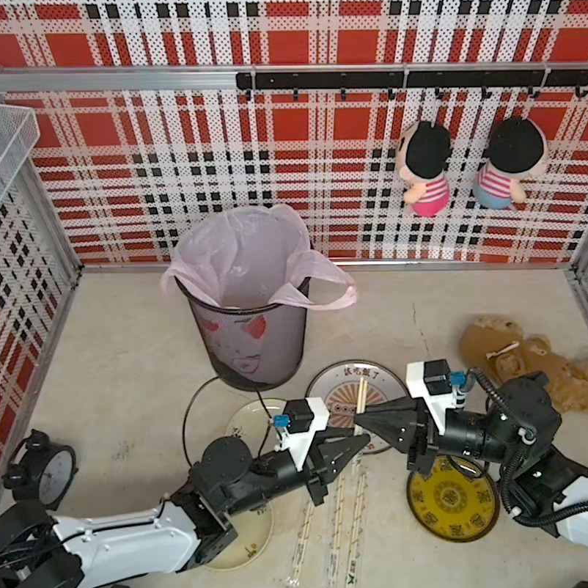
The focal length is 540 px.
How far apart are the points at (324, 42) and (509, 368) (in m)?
0.632
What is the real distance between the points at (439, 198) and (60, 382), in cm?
82.6
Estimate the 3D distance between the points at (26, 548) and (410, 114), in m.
0.899
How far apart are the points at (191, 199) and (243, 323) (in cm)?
42.5
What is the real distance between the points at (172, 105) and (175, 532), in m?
0.740
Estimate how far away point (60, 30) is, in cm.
86.6
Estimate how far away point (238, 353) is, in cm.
92.5
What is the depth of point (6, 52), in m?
0.891
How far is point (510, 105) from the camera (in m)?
0.985
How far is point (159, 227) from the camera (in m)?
1.208
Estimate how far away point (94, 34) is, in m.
0.875
